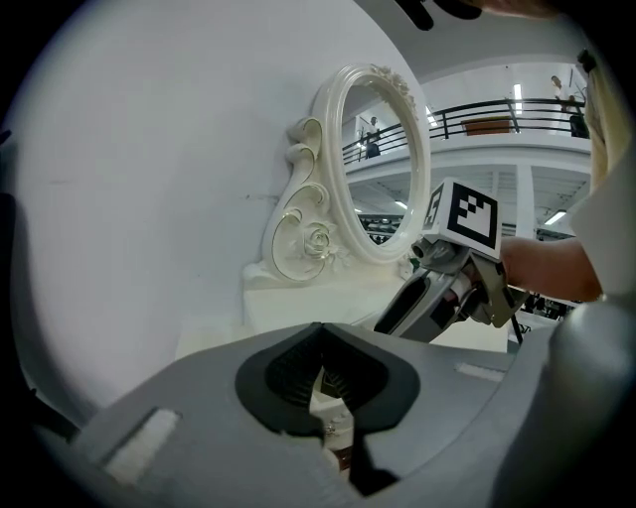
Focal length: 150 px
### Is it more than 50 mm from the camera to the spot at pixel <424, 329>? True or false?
True.

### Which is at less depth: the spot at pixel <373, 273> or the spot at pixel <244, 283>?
The spot at pixel <244, 283>.

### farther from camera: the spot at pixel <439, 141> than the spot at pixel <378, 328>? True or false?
True.

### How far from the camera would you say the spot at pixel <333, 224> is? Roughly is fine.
About 306 mm.

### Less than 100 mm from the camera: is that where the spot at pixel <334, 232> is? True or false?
False.

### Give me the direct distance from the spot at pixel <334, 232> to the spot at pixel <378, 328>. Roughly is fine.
About 202 mm.

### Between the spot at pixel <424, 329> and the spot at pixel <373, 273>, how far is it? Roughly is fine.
About 304 mm.

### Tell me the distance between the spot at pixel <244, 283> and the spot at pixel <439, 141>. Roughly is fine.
About 3269 mm.

